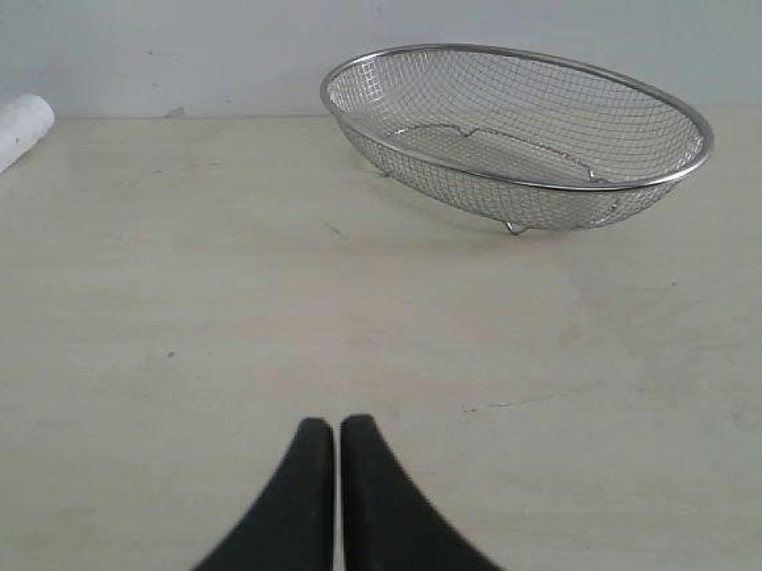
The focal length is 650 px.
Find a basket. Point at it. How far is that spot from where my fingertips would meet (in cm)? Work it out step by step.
Where the fingertips would meet: pixel (336, 459), depth: about 12.0 cm
Basket: pixel (523, 138), depth: about 61.7 cm
Forward = object depth - fingertip depth = 61.7 - 12.0 = 49.7 cm
Right of the fingertips: about 17.5 cm
Down from the fingertips: about -17.3 cm
Straight-line distance = sqrt(forward^2 + right^2 + down^2) = sqrt(49.7^2 + 17.5^2 + (-17.3)^2) = 55.5 cm
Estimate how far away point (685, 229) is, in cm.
48.7
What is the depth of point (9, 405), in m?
0.360
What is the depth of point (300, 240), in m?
0.489
